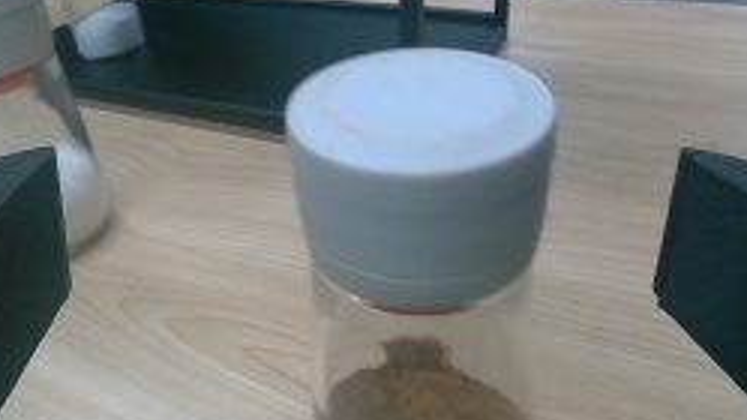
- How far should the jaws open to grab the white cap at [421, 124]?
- 57 millimetres
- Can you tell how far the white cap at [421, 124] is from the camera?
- 148 millimetres
